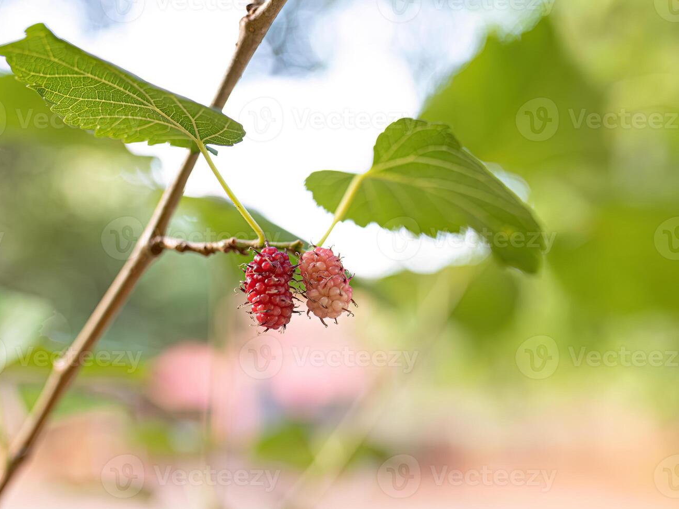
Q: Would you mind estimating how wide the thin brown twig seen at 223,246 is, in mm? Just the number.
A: 3
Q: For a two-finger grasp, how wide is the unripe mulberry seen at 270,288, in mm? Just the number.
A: 12
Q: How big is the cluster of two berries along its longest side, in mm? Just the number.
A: 28
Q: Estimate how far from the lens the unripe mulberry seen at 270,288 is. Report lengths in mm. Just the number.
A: 181
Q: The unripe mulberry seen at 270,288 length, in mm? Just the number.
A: 21
